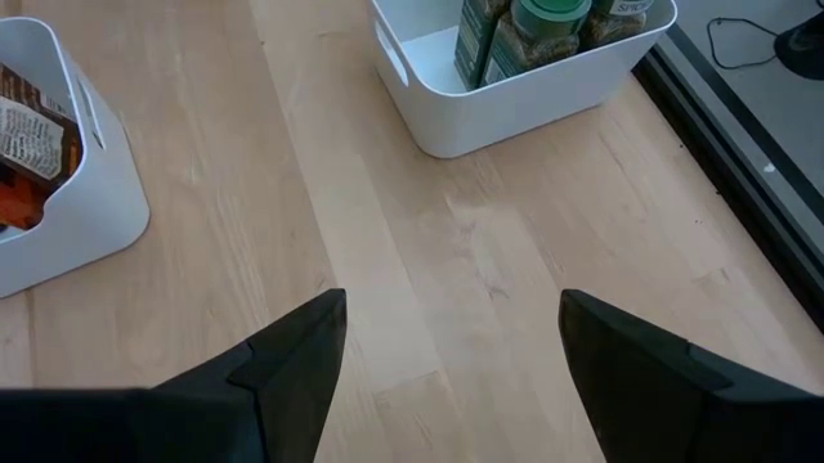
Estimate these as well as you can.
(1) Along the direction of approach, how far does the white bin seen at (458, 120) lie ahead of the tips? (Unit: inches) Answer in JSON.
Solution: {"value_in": 7.2}
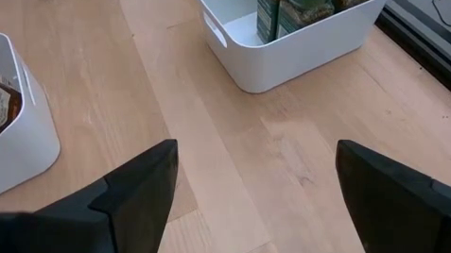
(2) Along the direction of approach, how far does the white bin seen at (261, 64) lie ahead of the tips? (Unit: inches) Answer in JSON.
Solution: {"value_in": 7.8}
